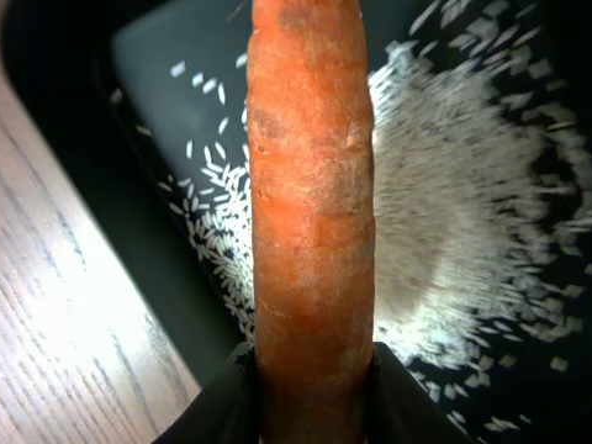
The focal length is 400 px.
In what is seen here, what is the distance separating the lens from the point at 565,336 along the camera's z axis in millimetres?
183

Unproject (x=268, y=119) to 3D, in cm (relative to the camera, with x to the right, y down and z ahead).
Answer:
(-0.4, -1.7, 6.6)

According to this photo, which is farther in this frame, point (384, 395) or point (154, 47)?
point (154, 47)

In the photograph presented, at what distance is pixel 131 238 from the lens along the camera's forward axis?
171 millimetres

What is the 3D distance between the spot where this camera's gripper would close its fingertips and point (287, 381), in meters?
0.021

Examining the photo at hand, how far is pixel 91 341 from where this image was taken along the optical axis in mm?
186

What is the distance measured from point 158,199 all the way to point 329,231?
0.120 metres

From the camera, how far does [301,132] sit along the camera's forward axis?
0.210 feet

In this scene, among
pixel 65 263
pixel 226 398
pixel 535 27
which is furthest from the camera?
pixel 65 263

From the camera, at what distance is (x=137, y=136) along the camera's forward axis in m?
0.164

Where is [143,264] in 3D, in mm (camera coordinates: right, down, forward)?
(-63, 18, 169)

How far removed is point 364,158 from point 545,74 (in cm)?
13.6

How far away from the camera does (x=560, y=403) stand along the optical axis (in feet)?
0.624

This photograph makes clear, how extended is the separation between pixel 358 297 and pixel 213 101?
117mm

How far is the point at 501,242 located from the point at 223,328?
129mm

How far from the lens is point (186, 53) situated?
157 millimetres

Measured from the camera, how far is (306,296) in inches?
2.77

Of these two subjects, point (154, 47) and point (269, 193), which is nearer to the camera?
point (269, 193)

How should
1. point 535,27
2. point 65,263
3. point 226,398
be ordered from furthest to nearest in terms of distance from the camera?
point 65,263
point 535,27
point 226,398

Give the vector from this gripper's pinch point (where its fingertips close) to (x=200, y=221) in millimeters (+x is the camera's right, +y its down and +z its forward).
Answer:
(-42, -34, 76)

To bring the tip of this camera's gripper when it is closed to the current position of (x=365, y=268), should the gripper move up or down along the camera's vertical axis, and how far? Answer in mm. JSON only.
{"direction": "up", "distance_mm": 25}

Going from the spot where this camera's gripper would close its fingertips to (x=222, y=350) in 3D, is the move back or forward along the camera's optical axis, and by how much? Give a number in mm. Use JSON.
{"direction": "forward", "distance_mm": 83}

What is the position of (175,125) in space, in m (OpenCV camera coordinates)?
(-0.049, -0.039, 0.163)

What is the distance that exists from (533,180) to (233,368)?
152 mm

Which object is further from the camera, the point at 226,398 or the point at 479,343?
the point at 479,343

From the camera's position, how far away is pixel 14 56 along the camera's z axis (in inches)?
6.24

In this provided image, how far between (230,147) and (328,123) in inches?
4.21
